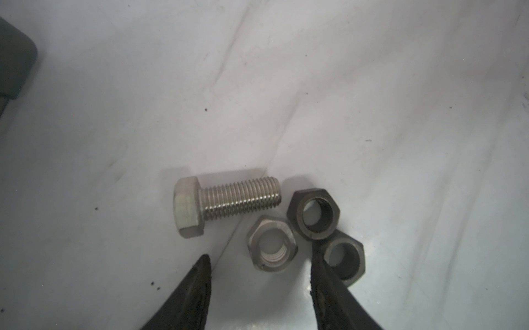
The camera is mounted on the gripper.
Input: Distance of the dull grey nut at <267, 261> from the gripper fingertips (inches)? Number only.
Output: 0.2
